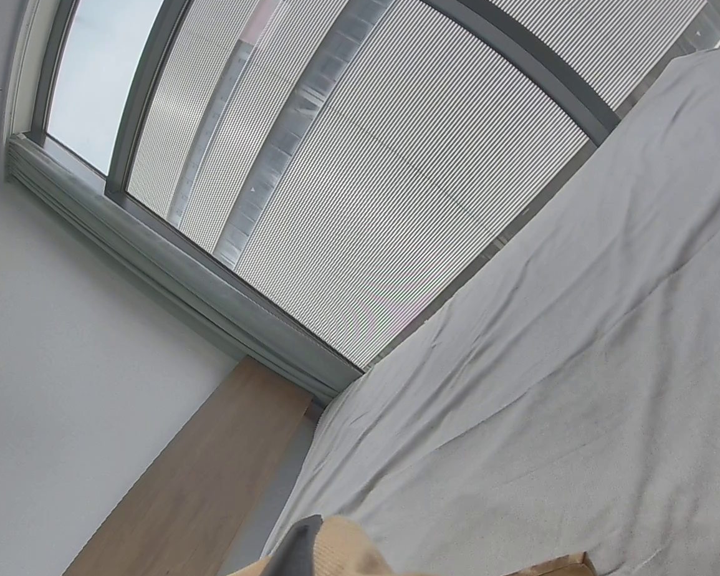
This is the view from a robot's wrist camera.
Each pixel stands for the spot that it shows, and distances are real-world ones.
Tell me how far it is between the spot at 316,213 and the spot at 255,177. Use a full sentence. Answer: The Euclidean distance from the spot at 316,213 to the spot at 255,177 measures 0.313m.
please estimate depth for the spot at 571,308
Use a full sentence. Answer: The depth of the spot at 571,308 is 0.530m.
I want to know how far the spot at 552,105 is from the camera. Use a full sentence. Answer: From the viewpoint of this photo, the spot at 552,105 is 1.003m away.
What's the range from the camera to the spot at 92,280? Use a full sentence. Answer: The camera is separated from the spot at 92,280 by 1.317m.
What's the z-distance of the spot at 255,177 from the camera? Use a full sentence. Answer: Judging by eye, the spot at 255,177 is 1.333m from the camera.
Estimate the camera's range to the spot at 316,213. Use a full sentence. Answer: The estimated depth of the spot at 316,213 from the camera is 1.334m.
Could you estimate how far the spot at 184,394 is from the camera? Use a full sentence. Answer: From the viewpoint of this photo, the spot at 184,394 is 1.196m away.
